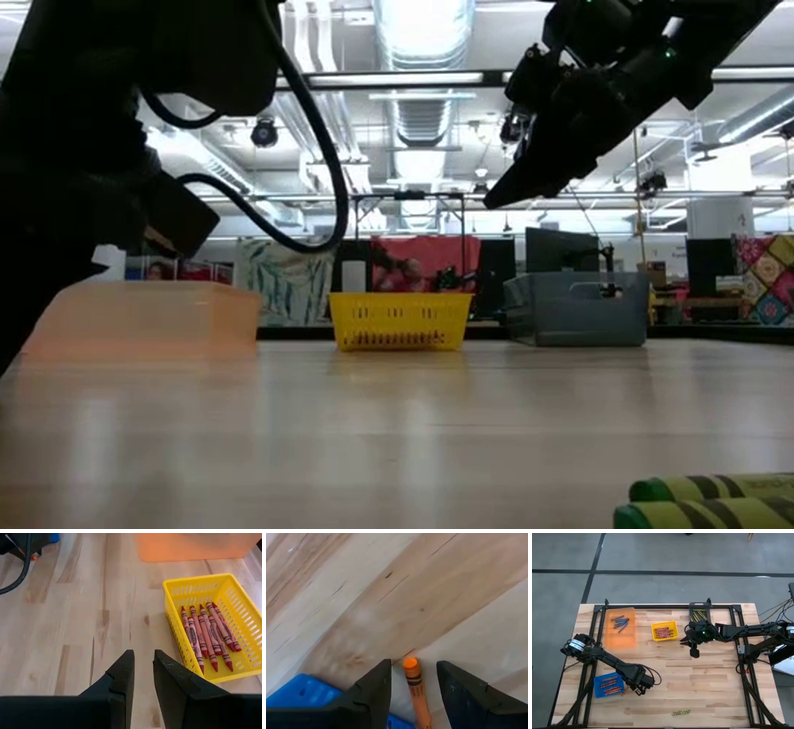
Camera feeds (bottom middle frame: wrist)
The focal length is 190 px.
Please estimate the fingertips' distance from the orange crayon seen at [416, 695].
Approximately 16mm.

